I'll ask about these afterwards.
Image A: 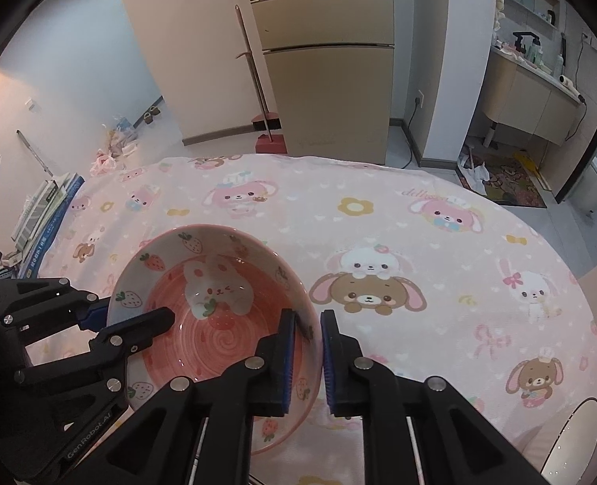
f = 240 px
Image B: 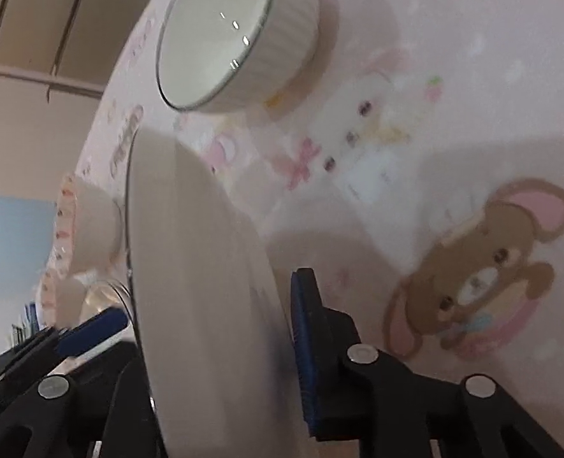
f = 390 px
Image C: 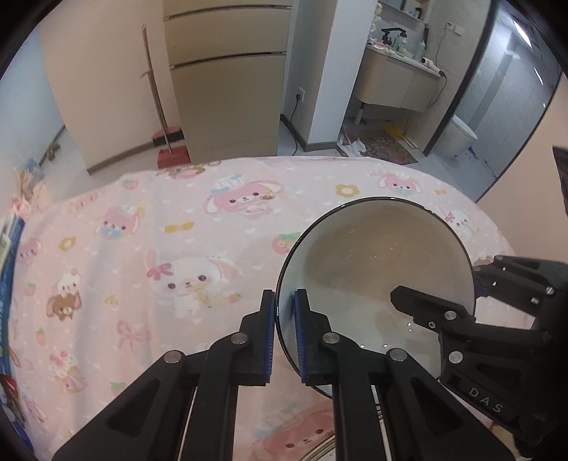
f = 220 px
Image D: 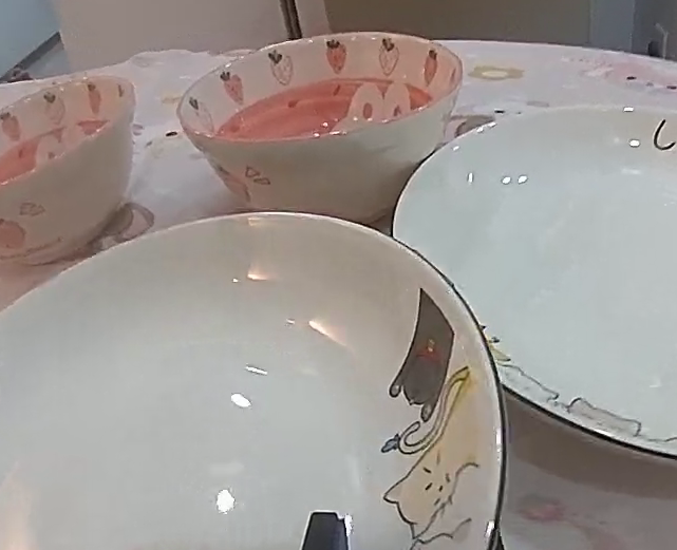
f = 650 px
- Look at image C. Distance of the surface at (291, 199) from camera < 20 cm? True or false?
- false
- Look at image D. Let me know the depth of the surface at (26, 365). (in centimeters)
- 20.7 cm
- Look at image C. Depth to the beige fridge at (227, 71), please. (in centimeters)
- 71.1 cm
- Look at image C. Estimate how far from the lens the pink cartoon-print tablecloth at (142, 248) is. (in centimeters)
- 20.4 cm
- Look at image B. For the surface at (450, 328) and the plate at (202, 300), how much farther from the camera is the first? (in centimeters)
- 6.9 cm
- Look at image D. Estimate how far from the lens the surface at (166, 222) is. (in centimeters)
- 31.0 cm
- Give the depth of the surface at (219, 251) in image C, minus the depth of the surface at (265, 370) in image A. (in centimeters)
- 14.2 cm
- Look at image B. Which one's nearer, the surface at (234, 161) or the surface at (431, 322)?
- the surface at (431, 322)
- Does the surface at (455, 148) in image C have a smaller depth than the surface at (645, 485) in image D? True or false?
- false
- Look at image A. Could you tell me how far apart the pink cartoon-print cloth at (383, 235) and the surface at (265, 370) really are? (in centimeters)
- 17.9 cm
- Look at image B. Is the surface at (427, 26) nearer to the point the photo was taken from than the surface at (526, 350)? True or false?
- false
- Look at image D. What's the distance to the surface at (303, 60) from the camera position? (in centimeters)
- 31.7 cm
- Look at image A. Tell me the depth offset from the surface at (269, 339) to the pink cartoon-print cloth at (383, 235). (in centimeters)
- 12.5 cm
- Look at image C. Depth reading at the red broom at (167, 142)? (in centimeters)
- 110.6 cm
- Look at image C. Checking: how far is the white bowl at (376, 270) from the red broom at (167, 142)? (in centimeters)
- 138.5 cm
